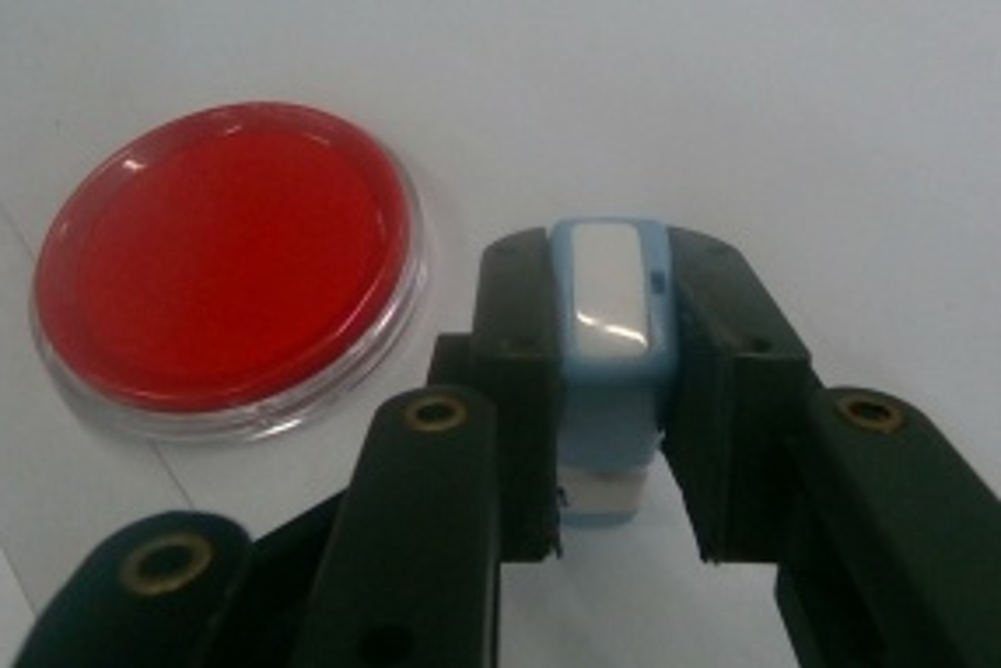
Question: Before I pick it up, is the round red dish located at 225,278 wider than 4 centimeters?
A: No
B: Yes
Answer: B

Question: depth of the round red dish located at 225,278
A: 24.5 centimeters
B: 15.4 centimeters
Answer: B

